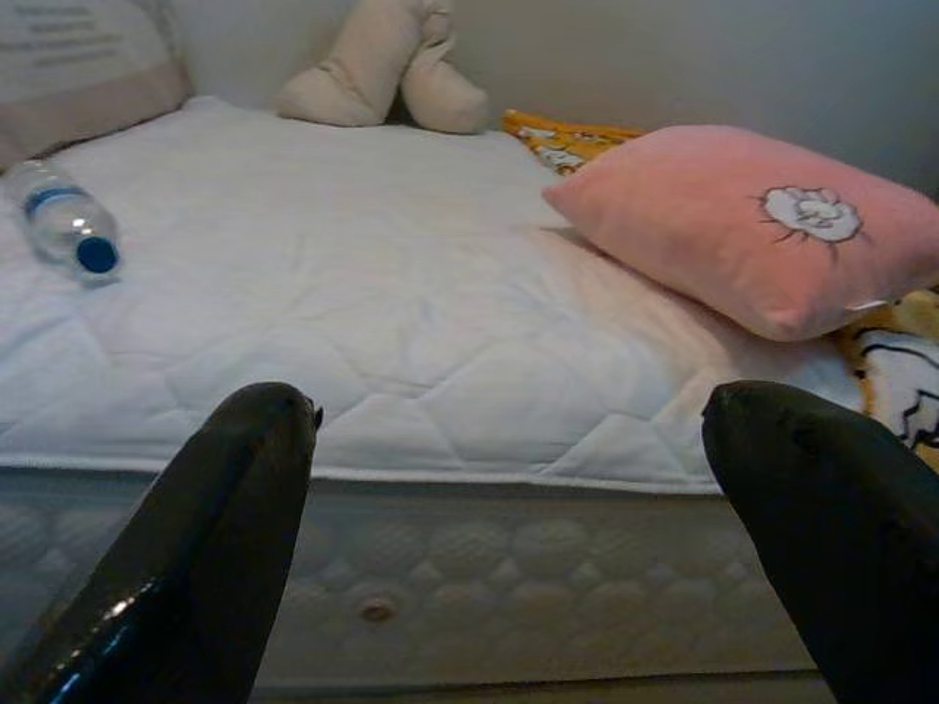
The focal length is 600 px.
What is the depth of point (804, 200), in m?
0.531
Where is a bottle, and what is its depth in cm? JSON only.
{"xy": [66, 223], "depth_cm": 49.9}
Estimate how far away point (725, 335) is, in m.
0.566
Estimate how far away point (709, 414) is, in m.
0.103
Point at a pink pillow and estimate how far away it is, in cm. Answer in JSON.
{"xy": [790, 241], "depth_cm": 50.2}
